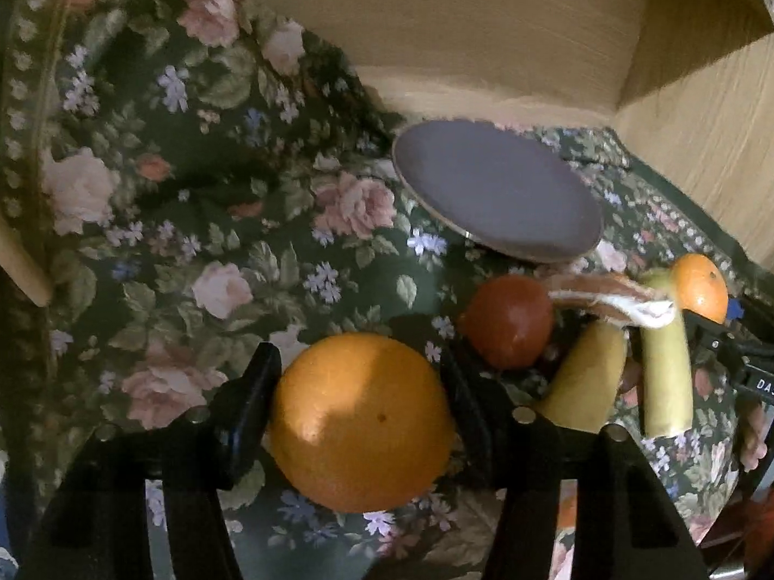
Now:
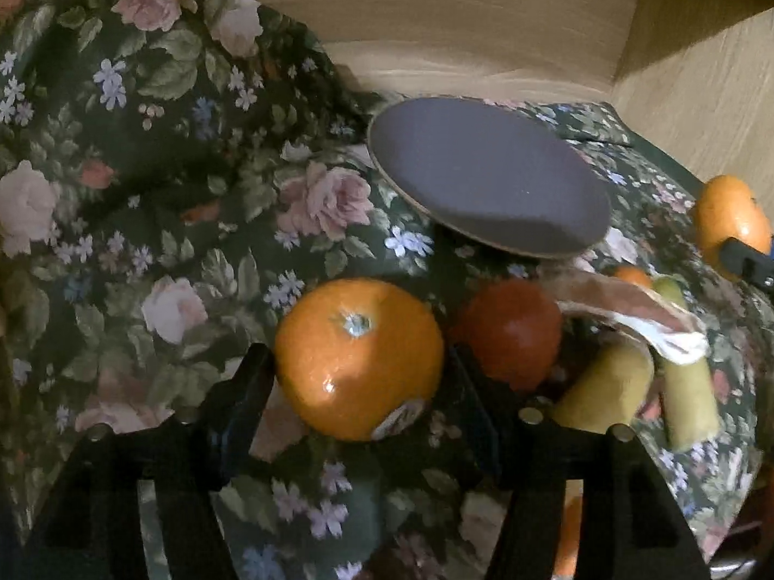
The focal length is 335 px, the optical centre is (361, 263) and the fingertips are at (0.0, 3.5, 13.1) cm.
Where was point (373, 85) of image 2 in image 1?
[396, 106]
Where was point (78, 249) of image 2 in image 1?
[128, 233]
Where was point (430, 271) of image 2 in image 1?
[444, 267]
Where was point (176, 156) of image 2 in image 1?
[225, 159]
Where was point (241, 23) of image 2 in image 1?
[288, 45]
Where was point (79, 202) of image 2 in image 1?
[136, 190]
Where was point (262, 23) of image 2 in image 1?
[304, 45]
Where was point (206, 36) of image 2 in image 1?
[258, 55]
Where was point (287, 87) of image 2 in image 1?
[322, 103]
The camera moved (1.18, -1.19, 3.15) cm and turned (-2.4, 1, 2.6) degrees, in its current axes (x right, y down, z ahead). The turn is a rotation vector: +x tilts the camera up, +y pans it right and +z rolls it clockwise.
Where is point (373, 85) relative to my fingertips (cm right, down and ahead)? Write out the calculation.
Same point in image 1: (396, 106)
Lens distortion: too large to triangulate
Estimated depth ≈ 29.5 cm
Right of the camera ≈ 1.2 cm
Down from the camera ≈ -17.4 cm
Offset = (right, down, depth) - fingertips = (1.2, -17.4, 29.5) - (0.0, 3.5, 13.1) = (1.2, -20.9, 16.4) cm
Between the fingers? no
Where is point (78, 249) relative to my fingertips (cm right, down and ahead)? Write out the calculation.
Same point in image 1: (128, 233)
Lens distortion: too large to triangulate
Estimated depth ≈ 15.1 cm
Right of the camera ≈ -17.3 cm
Down from the camera ≈ -0.9 cm
Offset = (right, down, depth) - fingertips = (-17.3, -0.9, 15.1) - (0.0, 3.5, 13.1) = (-17.3, -4.4, 2.0) cm
Between the fingers? no
